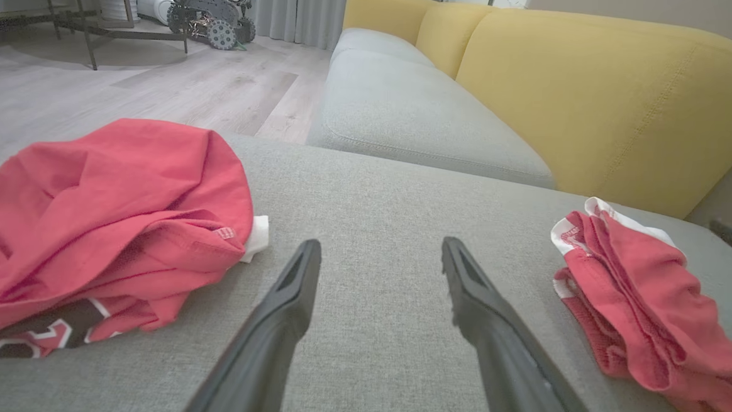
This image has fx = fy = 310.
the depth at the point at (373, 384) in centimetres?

17.7 centimeters

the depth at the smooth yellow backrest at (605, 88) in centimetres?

64.5 centimeters

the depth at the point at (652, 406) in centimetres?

19.1 centimeters

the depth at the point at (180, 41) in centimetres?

234.1 centimeters

